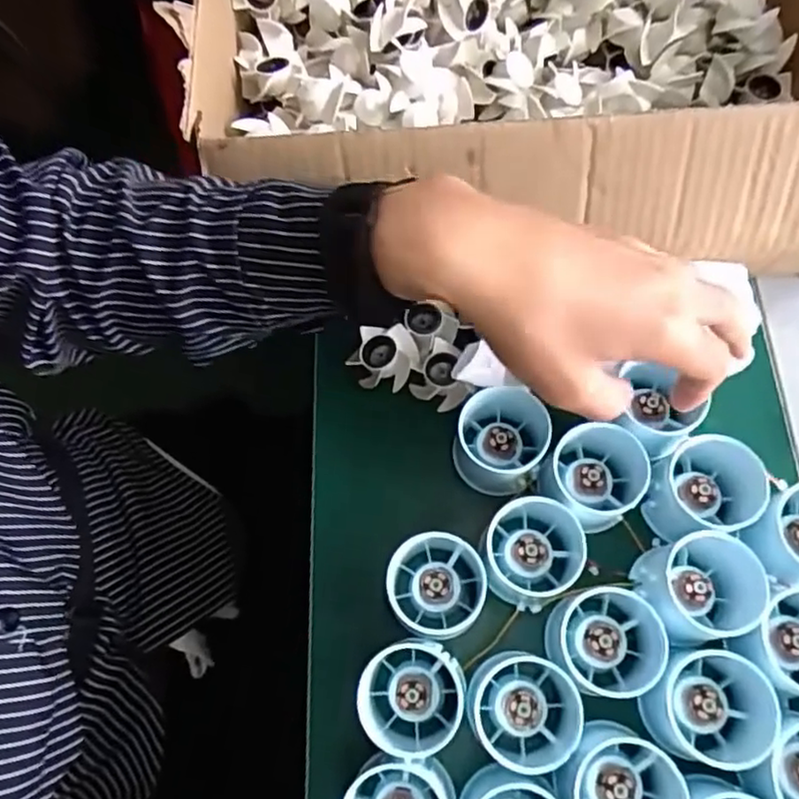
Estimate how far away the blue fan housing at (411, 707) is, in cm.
35.0
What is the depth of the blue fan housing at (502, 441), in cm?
39.0
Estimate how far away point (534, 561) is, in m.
0.348
